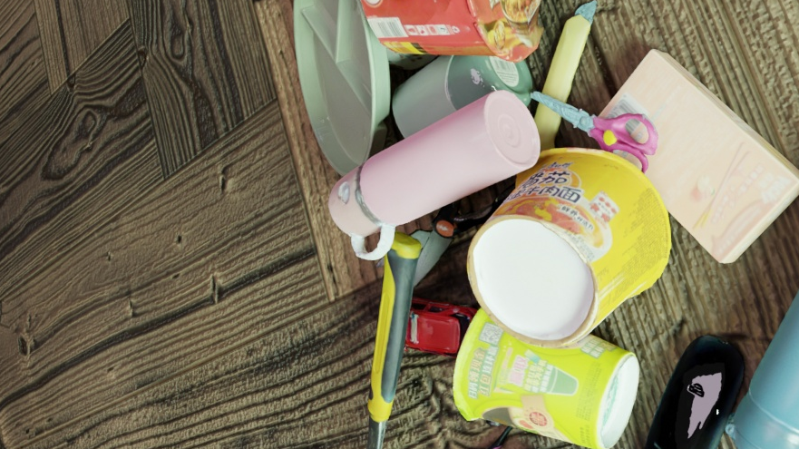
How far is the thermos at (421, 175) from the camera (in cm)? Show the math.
Edge pixels: (337, 228), (530, 113)
Real size across the line of sight ≈ 18.6 cm
Apparent size = √((530 - 337)² + (228 - 113)²) = 225 px
Focal length ≈ 830 px
Distance from the camera = focal length × real size / apparent size = 830 × 18.6 / 225 = 68.6 cm
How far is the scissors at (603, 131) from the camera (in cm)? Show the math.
Edge pixels: (535, 91), (653, 154)
Real size across the line of sight ≈ 10.8 cm
Apparent size = √((653 - 535)² + (154 - 91)²) = 134 px
Distance from the camera = focal length × real size / apparent size = 830 × 10.8 / 134 = 66.9 cm
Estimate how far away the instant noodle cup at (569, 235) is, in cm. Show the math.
Edge pixels: (496, 323), (645, 174)
Real size across the line of sight ≈ 16.2 cm
Apparent size = √((645 - 496)² + (323 - 174)²) = 211 px
Distance from the camera = focal length × real size / apparent size = 830 × 16.2 / 211 = 63.7 cm
